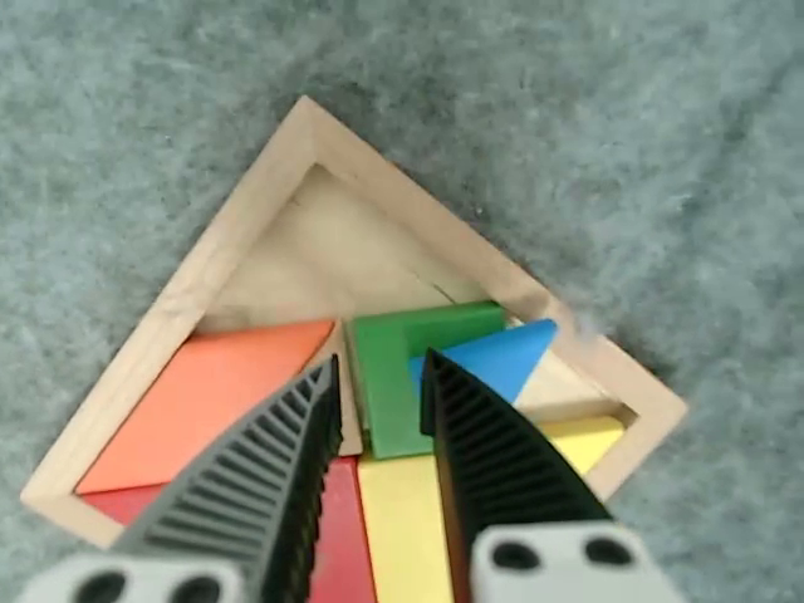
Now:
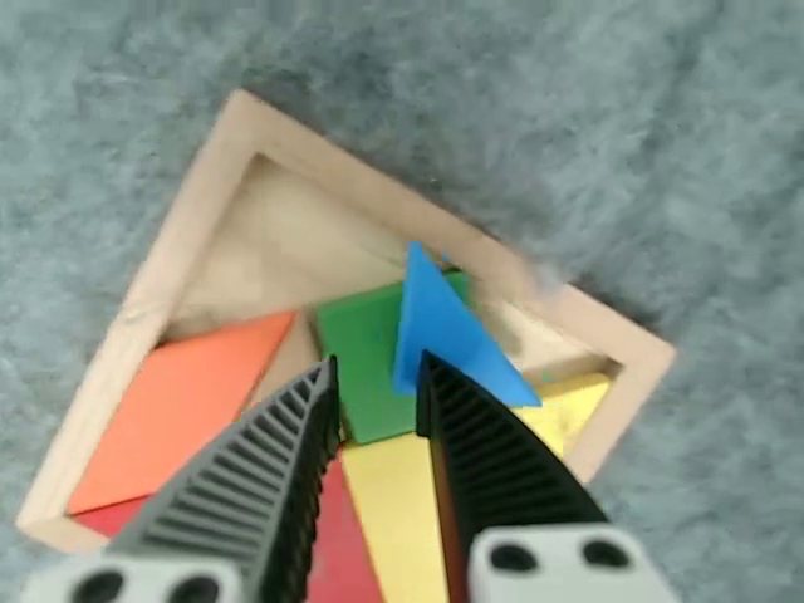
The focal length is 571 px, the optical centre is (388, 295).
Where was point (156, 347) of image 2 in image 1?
[187, 339]
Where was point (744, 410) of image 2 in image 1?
[736, 466]
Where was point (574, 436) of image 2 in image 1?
hidden
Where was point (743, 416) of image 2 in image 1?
[734, 472]
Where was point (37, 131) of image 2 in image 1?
[90, 106]
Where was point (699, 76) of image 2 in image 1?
[747, 148]
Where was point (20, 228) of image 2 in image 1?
[58, 201]
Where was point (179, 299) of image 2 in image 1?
[216, 295]
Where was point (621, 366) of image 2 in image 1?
[635, 415]
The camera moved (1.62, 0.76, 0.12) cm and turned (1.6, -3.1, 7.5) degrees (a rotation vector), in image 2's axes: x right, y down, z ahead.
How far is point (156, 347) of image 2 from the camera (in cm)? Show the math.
Same point in image 1: (187, 339)
Lens distortion: small
Corrected for the turn = (187, 339) rotated by (-1.6, 3.1, -7.5) degrees = (229, 378)
Disparity in x = 229 - 156 = 73 px
Pixels from centre = 229 - 388 = -159 px
Depth = (focal length · move right - pixels from centre · move ahead) / disparity = (571 · 1.62 - (-159) · 0.12) / 73 = (925.02 - (-19.08)) / 73 = 944.1 / 73 = 12.9 cm
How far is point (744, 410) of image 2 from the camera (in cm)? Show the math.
Same point in image 1: (736, 466)
Lens distortion: small
Corrected for the turn = (736, 466) rotated by (-1.6, 3.1, -7.5) degrees = (804, 439)
Disparity in x = 804 - 744 = 60 px
Pixels from centre = 804 - 388 = 416 px
Depth = (focal length · move right - pixels from centre · move ahead) / disparity = (571 · 1.62 - 416 · 0.12) / 60 = (925.02 - 49.92) / 60 = 875.1 / 60 = 14.6 cm
